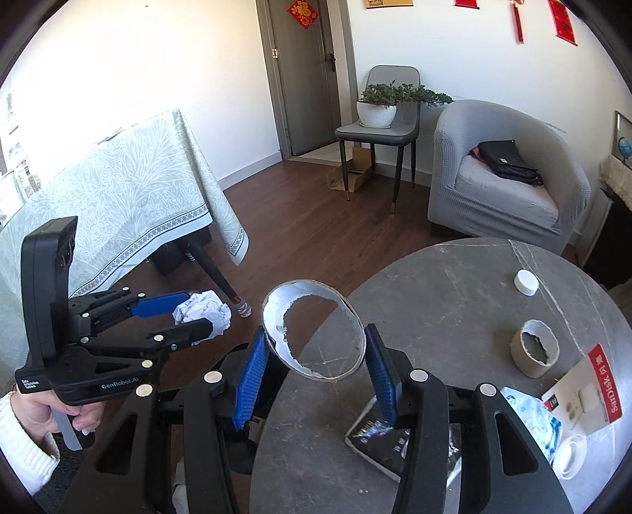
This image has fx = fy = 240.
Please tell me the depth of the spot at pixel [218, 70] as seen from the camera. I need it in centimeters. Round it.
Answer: 129
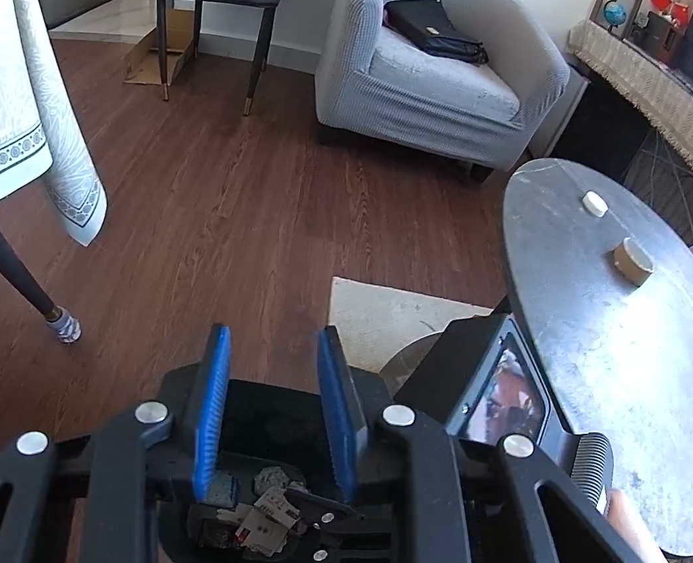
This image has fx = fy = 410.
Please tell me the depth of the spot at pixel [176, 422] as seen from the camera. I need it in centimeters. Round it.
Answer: 8
